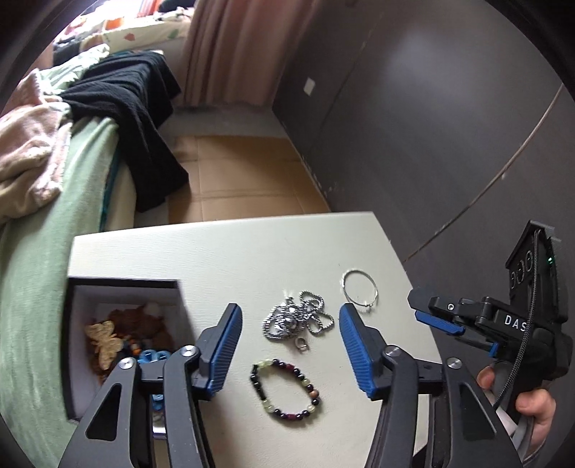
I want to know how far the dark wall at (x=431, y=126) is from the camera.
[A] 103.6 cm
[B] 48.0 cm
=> [B]
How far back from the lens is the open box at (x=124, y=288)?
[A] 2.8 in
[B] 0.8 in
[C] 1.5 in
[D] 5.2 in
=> [D]
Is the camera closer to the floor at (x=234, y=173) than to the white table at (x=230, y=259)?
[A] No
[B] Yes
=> [A]
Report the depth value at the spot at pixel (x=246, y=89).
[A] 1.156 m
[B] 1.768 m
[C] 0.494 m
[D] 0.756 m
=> [A]
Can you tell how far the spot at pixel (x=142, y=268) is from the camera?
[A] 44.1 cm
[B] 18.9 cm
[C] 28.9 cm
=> [B]
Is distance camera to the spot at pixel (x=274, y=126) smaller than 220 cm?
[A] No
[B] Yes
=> [B]
